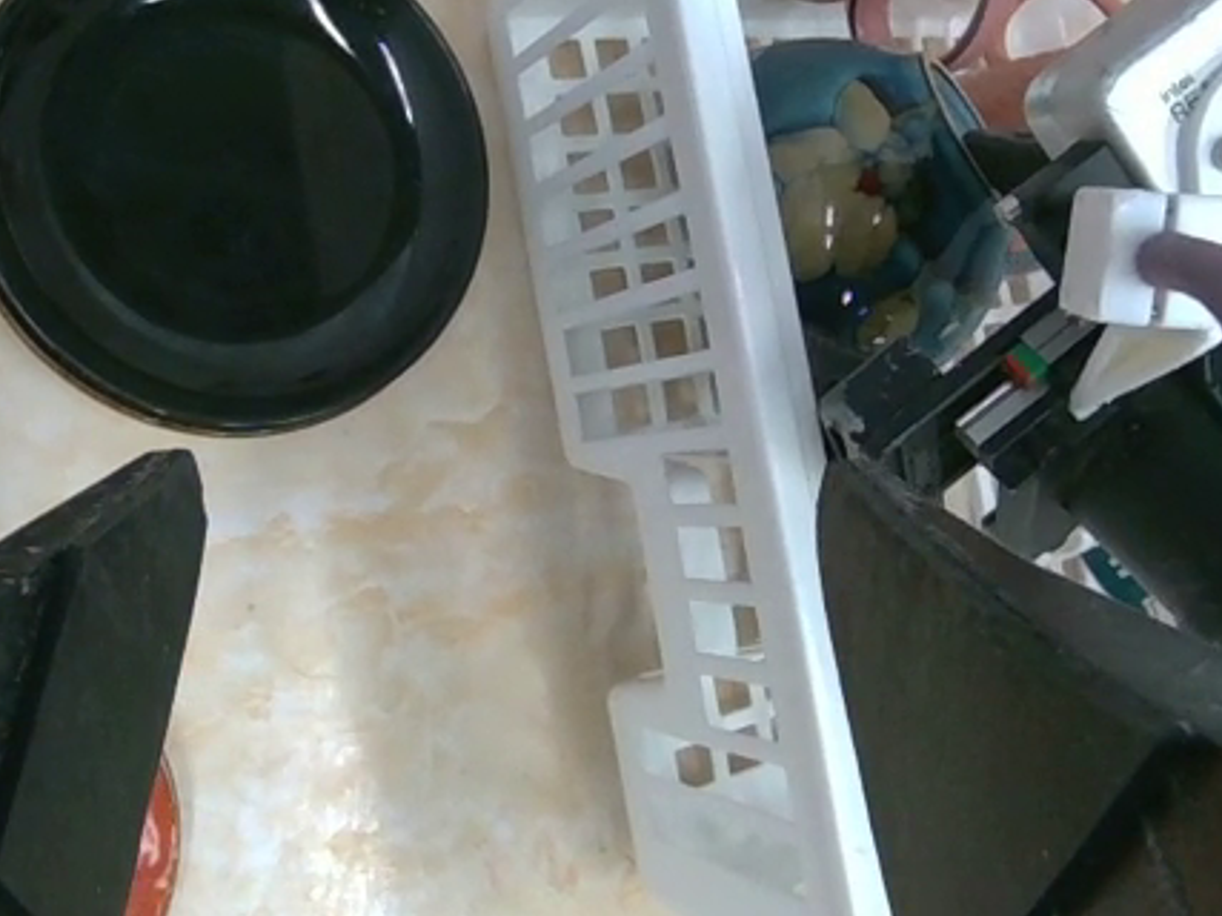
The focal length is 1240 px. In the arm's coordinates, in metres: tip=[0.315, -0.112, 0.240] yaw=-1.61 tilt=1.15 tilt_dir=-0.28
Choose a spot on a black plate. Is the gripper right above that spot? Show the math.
Black plate: at (218, 170)
Spot straight below the gripper: (121, 555)
Offset right in the picture ~ 0.017 m
Offset up in the picture ~ 0.110 m
Picture right, in the arm's axes = (cos(yaw), sin(yaw)) = (cos(-1.61), sin(-1.61)) = (-0.039, -0.999)
Picture up, in the arm's axes = (-sin(yaw), cos(yaw)) = (0.999, -0.039)
Move = offset right * picture right + offset up * picture up = 0.017 * (-0.039, -0.999) + 0.110 * (0.999, -0.039) = (0.109, -0.021) m
Goal = tip + move = (0.315, -0.112) + (0.109, -0.021) = (0.424, -0.133) m
Length of the move = sqrt(0.109**2 + (-0.021)**2) = 0.111 m
Lined up (within 0.02 m)? 0.111 >= 0.02, so no
